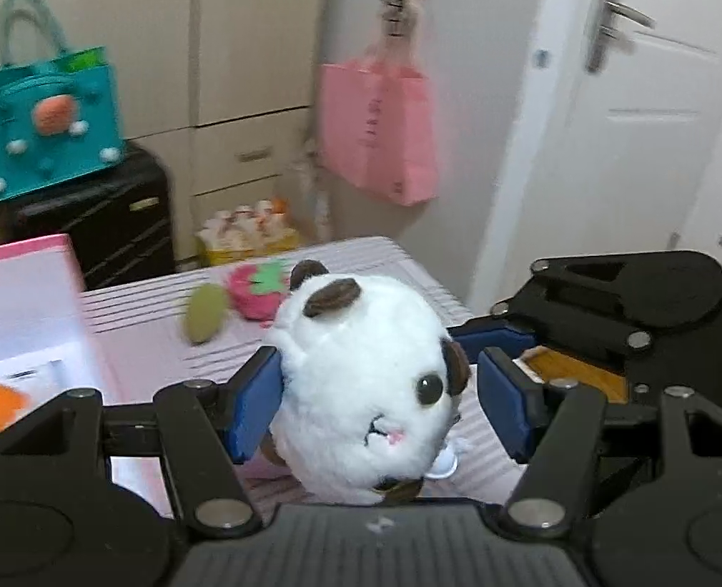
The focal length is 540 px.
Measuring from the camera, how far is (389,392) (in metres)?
0.145

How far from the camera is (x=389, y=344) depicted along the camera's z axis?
14.8 centimetres

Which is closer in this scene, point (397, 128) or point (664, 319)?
point (664, 319)

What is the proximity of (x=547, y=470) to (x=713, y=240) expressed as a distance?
177.5 centimetres

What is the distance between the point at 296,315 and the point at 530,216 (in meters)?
0.960

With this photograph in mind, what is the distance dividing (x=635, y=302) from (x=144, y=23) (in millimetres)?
1084

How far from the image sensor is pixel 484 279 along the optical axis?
42.28 inches

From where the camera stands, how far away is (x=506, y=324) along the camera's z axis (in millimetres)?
199

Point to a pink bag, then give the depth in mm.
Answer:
[382,129], 1037 mm

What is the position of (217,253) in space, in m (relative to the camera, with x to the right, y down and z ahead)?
(-0.355, -0.095, 1.288)

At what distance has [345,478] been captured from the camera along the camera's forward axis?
0.487 ft

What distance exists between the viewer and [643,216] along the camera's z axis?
1315 mm

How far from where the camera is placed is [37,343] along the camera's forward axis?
0.382 m

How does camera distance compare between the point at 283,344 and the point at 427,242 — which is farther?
the point at 427,242

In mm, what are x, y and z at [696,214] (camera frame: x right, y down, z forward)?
(1086, -229, 1469)

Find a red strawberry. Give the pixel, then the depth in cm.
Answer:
(260, 290), 45.4 cm

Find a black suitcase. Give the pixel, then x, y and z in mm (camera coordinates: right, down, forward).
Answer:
(114,215), at (-457, -135, 905)

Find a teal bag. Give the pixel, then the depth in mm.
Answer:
(42, 129), 736 mm

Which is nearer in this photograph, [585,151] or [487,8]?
[487,8]

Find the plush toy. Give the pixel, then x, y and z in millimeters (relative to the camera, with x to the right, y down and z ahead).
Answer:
[364, 387], at (1, 25, 144)

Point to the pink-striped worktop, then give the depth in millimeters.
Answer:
(142,315), 452 millimeters

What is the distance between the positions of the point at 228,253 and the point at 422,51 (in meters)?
0.666

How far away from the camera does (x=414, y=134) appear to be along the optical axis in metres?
0.978
